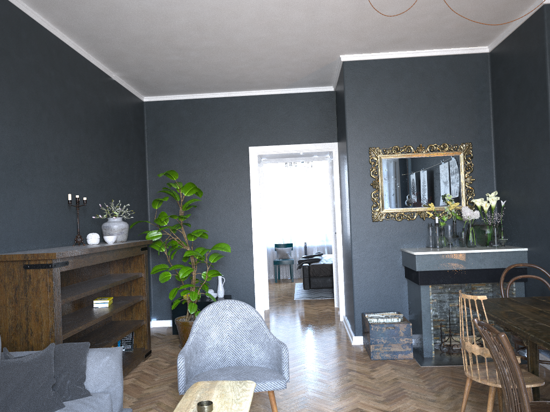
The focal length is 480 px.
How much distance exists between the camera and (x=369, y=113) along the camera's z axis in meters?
4.95

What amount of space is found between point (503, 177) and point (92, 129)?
13.3 ft

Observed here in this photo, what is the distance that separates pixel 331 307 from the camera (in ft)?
23.1

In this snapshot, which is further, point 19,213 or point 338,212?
point 338,212

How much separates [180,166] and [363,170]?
2494 mm

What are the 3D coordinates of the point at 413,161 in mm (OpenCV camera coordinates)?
(1424, -534, 4903)

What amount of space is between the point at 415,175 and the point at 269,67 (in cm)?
197

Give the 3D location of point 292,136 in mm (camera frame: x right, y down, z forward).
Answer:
(232, -994, 6135)

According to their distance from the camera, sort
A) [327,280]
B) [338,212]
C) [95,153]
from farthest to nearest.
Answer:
[327,280], [338,212], [95,153]

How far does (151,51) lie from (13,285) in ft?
8.58

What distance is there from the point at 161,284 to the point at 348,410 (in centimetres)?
359

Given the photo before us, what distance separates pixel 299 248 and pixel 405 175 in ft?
19.3

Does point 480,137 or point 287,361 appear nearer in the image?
point 287,361

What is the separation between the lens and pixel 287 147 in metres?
6.10

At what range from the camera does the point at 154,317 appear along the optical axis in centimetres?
620

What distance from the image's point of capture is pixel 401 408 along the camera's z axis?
323 cm

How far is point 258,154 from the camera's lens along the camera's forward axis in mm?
6148

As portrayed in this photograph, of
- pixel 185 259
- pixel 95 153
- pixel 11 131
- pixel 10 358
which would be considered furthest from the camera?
pixel 185 259

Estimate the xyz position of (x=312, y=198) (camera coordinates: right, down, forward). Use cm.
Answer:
(84, -34, 1066)

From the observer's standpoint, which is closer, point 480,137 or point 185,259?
point 480,137

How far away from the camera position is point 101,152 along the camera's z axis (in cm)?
485

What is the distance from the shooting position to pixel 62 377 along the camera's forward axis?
8.15ft

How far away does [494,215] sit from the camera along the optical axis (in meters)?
4.54
